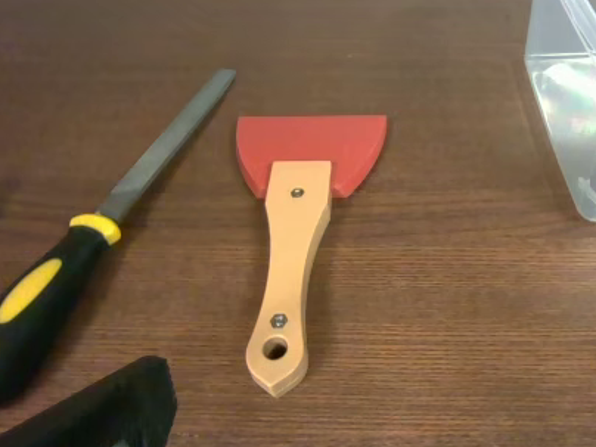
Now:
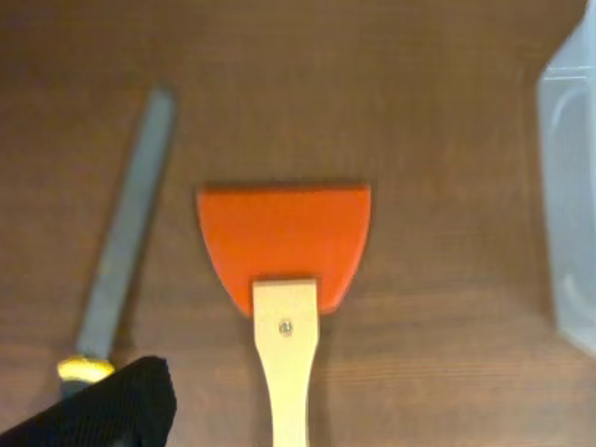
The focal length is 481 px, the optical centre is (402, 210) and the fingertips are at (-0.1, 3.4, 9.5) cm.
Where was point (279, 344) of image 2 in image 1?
[289, 204]
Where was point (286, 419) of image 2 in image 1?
[283, 269]
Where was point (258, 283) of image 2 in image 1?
[278, 162]
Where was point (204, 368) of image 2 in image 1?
[209, 244]
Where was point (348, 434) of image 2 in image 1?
[351, 310]
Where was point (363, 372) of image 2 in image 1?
[372, 252]
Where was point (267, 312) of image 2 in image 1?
[281, 180]
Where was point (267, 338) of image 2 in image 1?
[278, 199]
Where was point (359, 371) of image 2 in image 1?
[367, 250]
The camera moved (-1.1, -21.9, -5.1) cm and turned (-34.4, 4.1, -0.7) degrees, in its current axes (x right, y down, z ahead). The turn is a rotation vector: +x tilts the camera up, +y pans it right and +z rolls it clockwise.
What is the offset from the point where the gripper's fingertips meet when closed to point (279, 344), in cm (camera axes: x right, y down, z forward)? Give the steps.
In image 1: (289, 204)
Lens distortion: small
Without the rotation = (289, 204) rotated by (34.4, -4.1, 0.7) degrees = (223, -135)
Disparity in y = -135 - 344 = -479 px
Pixels from centre = -135 - 210 = -345 px
Depth = (focal length × move down - pixels from centre × move ahead) / disparity = (481 × (-21.9) - (-345) × (-5.1)) / (-479) = (-10533.9 - 1759.5) / (-479) = -12293.4 / (-479) = 25.7 cm
Right of the camera = (x - centre x) × depth / focal length = (279 - 402) × 25.7 / 481 = -6.6 cm
Down from the camera = (y - centre y) × depth / focal length = (344 - 210) × 25.7 / 481 = 7.2 cm
Offset = (right, down, depth) - fingertips = (-6.6, 7.2, 25.7) - (-0.1, 3.4, 9.5) = (-6.5, 3.8, 16.2) cm
If I closed now, would that point be between the fingertips? no
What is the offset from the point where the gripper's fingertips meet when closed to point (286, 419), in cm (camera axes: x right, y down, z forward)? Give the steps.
In image 1: (283, 269)
Lens distortion: small
Without the rotation = (283, 269) rotated by (34.4, -4.1, 0.7) degrees = (229, -44)
Disparity in y = -44 - 419 = -463 px
Pixels from centre = -44 - 210 = -254 px
Depth = (focal length × move down - pixels from centre × move ahead) / disparity = (481 × (-21.9) - (-254) × (-5.1)) / (-463) = (-10533.9 - 1295.4) / (-463) = -11829.3 / (-463) = 25.5 cm
Right of the camera = (x - centre x) × depth / focal length = (286 - 402) × 25.5 / 481 = -6.1 cm
Down from the camera = (y - centre y) × depth / focal length = (419 - 210) × 25.5 / 481 = 11.1 cm
Offset = (right, down, depth) - fingertips = (-6.1, 11.1, 25.5) - (-0.1, 3.4, 9.5) = (-6.0, 7.7, 16.0) cm
If I closed now, would that point be between the fingertips? no
